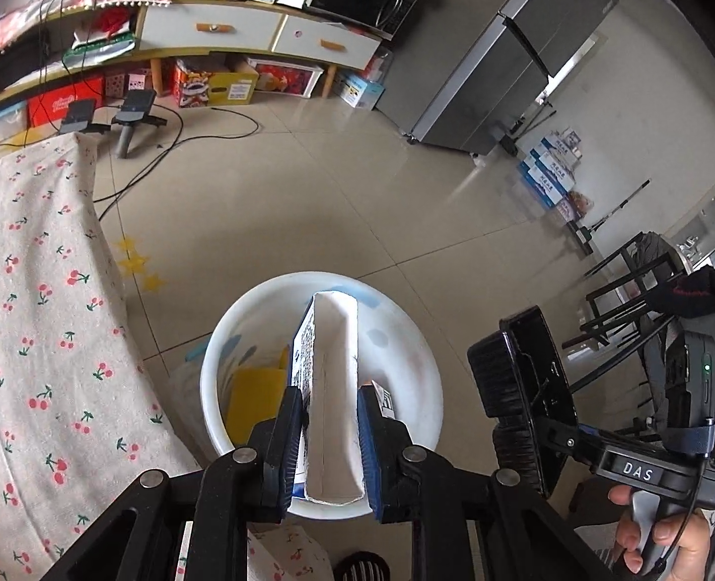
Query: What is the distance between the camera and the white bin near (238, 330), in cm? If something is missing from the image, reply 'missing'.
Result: 20.6 cm
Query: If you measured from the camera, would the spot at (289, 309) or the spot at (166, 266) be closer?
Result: The spot at (289, 309)
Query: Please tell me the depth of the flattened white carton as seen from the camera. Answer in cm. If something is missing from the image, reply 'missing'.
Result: 12.3 cm
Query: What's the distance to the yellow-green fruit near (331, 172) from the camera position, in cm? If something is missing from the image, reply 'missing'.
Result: missing
